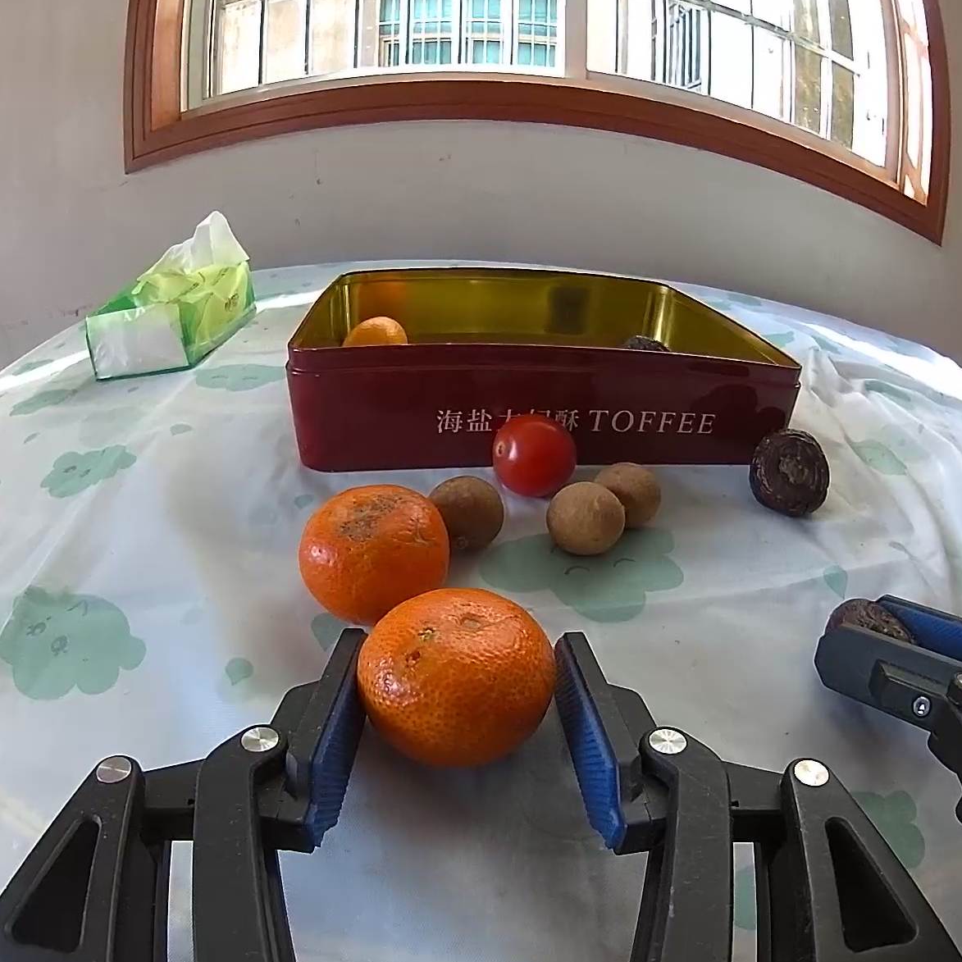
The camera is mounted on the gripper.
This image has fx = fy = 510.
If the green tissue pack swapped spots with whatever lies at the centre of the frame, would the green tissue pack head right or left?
Right
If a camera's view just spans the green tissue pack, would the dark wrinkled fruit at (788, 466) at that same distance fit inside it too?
Yes
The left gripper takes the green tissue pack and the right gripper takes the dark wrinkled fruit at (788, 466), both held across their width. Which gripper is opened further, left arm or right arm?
Left arm
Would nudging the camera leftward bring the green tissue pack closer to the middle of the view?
Yes
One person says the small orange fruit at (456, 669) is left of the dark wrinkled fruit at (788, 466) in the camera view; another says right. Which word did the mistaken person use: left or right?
Right
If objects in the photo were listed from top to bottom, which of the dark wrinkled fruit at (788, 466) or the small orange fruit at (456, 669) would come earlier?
The dark wrinkled fruit
